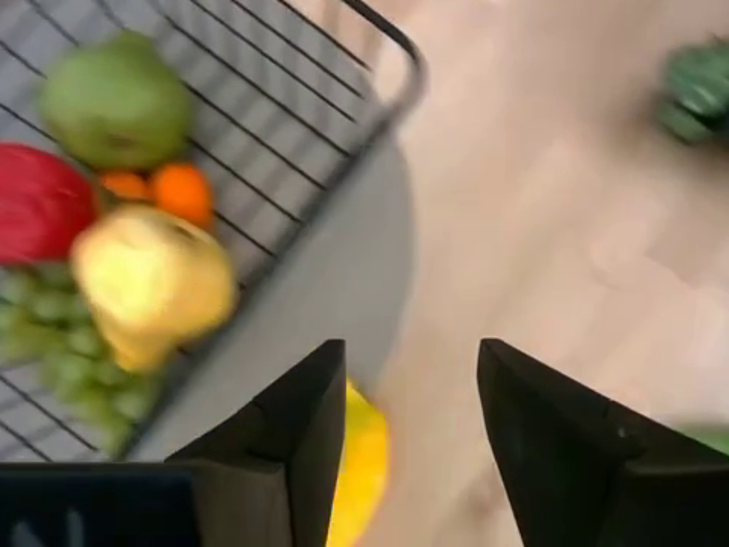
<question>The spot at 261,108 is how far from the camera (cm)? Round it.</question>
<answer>34 cm</answer>
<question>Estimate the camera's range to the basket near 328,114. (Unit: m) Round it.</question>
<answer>0.34 m</answer>
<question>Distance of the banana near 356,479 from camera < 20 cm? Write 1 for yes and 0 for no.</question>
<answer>0</answer>
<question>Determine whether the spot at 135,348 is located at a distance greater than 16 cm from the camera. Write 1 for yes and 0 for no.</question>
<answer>1</answer>
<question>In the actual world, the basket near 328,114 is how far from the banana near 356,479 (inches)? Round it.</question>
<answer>9 in</answer>
